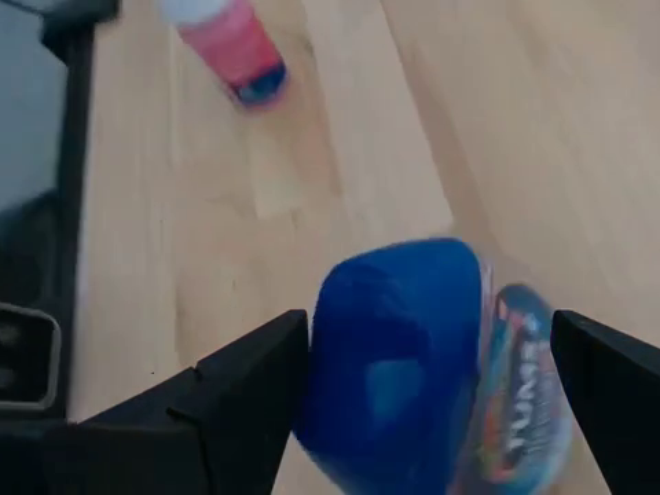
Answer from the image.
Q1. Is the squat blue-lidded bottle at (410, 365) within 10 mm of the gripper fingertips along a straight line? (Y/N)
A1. N

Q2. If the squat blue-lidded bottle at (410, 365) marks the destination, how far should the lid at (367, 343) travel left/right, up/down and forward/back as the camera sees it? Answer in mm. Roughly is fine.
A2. 9 mm right, 4 mm down and 3 mm back

